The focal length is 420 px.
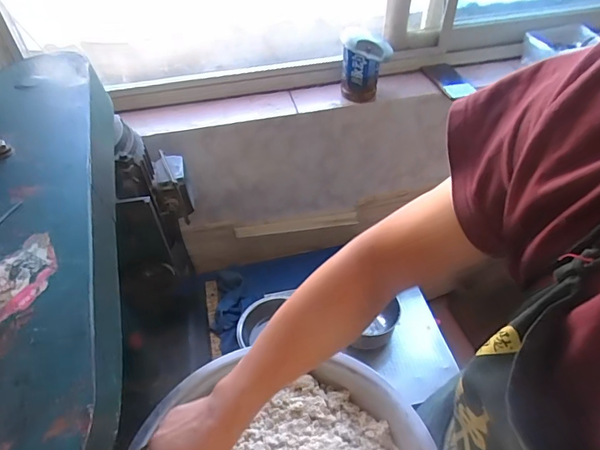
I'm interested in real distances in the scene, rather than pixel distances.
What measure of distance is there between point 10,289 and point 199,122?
0.63m

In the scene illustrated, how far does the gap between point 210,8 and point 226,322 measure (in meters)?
0.71

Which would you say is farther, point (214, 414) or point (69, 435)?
point (214, 414)

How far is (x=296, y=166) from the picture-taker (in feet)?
3.38

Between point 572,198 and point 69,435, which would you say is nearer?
point 572,198

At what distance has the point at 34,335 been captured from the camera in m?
0.37

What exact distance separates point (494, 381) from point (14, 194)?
517mm

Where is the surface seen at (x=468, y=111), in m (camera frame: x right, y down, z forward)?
(0.140, -0.094, 0.352)

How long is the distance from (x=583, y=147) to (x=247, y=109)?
0.81m

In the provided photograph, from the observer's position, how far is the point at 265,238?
117.8 centimetres

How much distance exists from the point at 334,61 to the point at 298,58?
99mm

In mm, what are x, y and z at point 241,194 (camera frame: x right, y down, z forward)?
(-144, -76, 1043)

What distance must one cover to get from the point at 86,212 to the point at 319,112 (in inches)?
24.39

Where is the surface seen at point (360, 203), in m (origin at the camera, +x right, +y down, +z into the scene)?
(0.162, -0.058, 1.143)

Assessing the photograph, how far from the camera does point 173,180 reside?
0.78 m

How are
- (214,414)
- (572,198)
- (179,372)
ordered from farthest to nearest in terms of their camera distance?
(179,372), (214,414), (572,198)

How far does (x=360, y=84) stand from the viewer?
3.157 feet

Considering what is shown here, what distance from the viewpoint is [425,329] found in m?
1.06

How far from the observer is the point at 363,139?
1.01 metres

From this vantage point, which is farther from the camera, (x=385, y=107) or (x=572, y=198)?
(x=385, y=107)

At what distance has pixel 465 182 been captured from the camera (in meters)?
0.35

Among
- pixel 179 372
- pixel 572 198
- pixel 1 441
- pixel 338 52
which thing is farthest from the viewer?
pixel 338 52

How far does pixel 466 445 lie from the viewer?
0.38 meters
